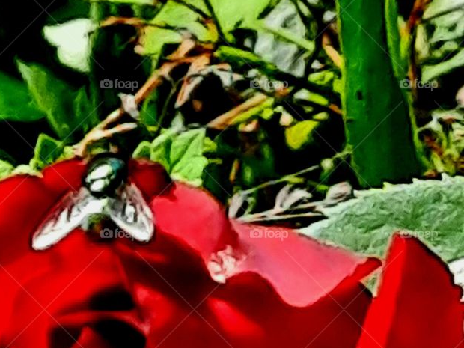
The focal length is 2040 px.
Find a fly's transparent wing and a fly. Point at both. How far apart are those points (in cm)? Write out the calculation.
Fly's transparent wing: pixel (66, 218), depth ≈ 20.3 cm
Fly: pixel (99, 206), depth ≈ 19.9 cm
Gap in the image plane ≈ 0.3 cm
Depth gap = 20.3 - 19.9 = 0.4 cm
Straight-line distance = √(gap in the image plane² + depth gap²) = √(0.3² + 0.4²) = 0.5 cm
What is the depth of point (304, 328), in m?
0.201
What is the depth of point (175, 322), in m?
0.202
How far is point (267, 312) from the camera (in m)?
0.201
